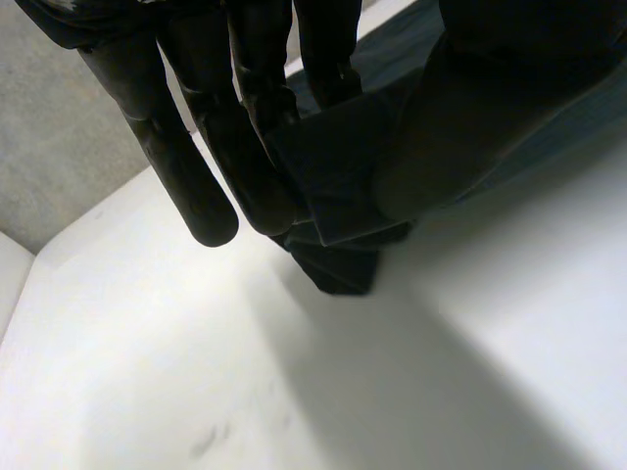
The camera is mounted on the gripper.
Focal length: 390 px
1. How much extra depth does point (24, 244) have over point (472, 305)?
a) 17.8 inches
b) 9.4 inches
c) 4.9 inches
d) 33.8 inches
a
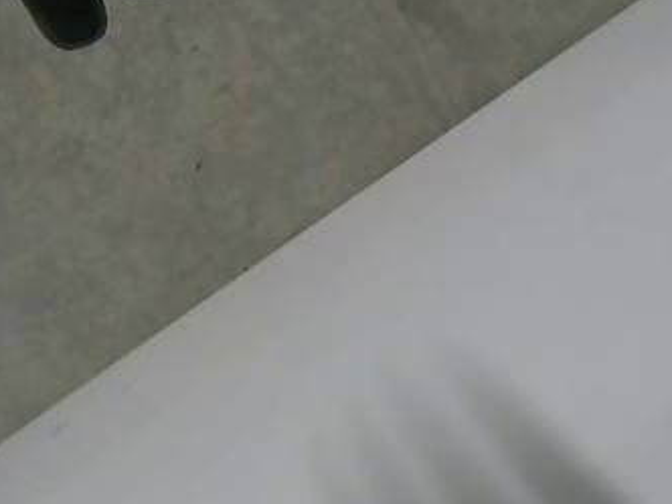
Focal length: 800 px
2. How much extra depth does point (531, 69) have over point (588, 411)?
a) 15.8 inches
b) 26.2 inches
c) 43.5 inches
a
